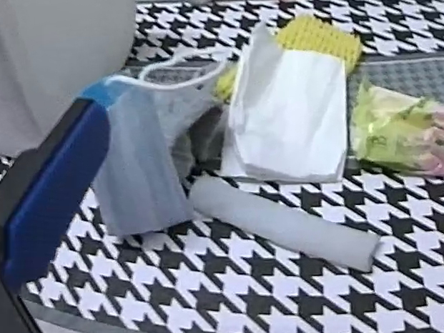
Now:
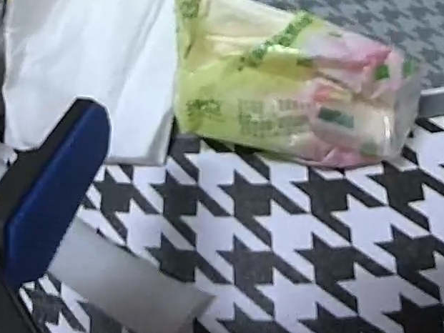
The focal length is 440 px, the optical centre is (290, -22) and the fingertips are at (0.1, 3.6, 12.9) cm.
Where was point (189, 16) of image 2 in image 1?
[364, 97]
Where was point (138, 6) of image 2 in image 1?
[317, 98]
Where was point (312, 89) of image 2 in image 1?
[430, 133]
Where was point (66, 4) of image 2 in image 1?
[271, 92]
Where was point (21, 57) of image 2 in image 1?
[246, 119]
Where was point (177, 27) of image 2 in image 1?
[357, 103]
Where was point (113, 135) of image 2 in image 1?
[311, 165]
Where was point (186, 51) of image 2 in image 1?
[361, 116]
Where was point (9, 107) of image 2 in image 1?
[239, 146]
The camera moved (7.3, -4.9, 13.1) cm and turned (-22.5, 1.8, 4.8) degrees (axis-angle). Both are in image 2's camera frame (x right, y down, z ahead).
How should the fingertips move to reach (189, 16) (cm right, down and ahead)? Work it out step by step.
Same point in image 1: (364, 97)
Lens distortion: small
With the camera's turn undone = (364, 97) rotated by (22.5, -1.8, -4.8) degrees = (350, -85)
Disparity in x = 350 − 189 = 161 px
Pixels from centre = 350 − 290 = 60 px
Depth = (focal length × move right − pixels from centre × move ahead) ÷ disparity = (440 × 7.3 − 60 × 13.1) ÷ 161 = (3212 − 786) ÷ 161 = 2426 ÷ 161 = 15.1 cm
Right of the camera = (x − centre x) × depth ÷ focal length = (189 − 290) × 15.1 ÷ 440 = -3.5 cm
Down from the camera = (y − centre y) × depth ÷ focal length = (16 − (-22)) × 15.1 ÷ 440 = 1.3 cm
From the fingertips = (right, down, depth) − fingertips = (-3.5, 1.3, 15.1) − (0.1, 3.6, 12.9) = (-3.6, -2.3, 2.2) cm
If I closed now, would that point be between the fingertips? no
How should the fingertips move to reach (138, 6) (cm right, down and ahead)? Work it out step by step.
Same point in image 1: (317, 98)
Lens distortion: small
With the camera's turn undone = (317, 98) rotated by (22.5, -1.8, -4.8) degrees = (305, -80)
Disparity in x = 305 − 138 = 167 px
Pixels from centre = 305 − 290 = 15 px
Depth = (focal length × move right − pixels from centre × move ahead) ÷ disparity = (440 × 7.3 − 15 × 13.1) ÷ 167 = (3212 − 196.5) ÷ 167 = 3015.5 ÷ 167 = 18.1 cm
Right of the camera ≈ -6.5 cm
Down from the camera ≈ 1.2 cm
From the fingertips = (right, down, depth) − fingertips = (-6.5, 1.2, 18.1) − (0.1, 3.6, 12.9) = (-6.6, -2.4, 5.2) cm
If I closed now, would that point be between the fingertips? no
